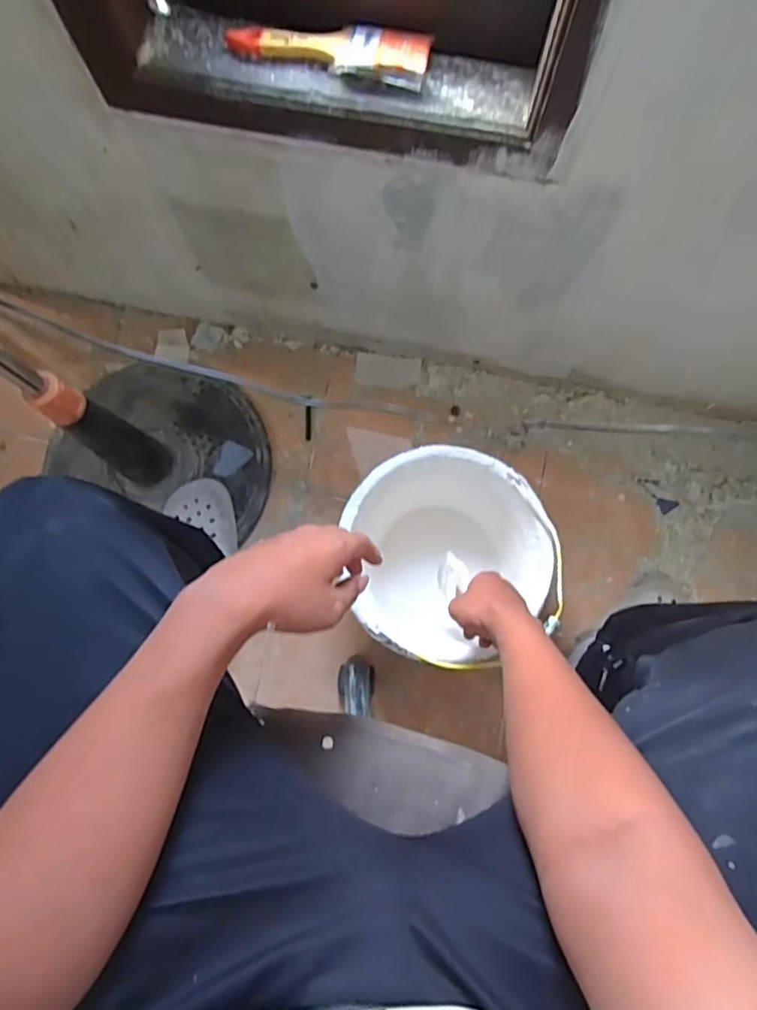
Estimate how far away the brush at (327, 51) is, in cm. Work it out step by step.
Edge pixels: (225, 31), (427, 71)
Physical size parallel to the image plane ≈ 19.4 cm
Apparent size = √((427 - 225)² + (71 - 31)²) = 206 px
Focal length ≈ 580 px
Depth = focal length · physical size / apparent size = 580 · 19.4 / 206 = 54.6 cm
